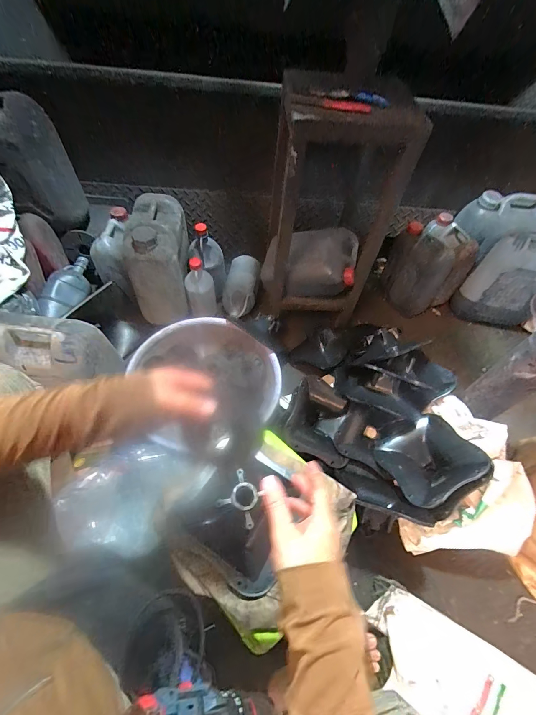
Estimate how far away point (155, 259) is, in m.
0.870
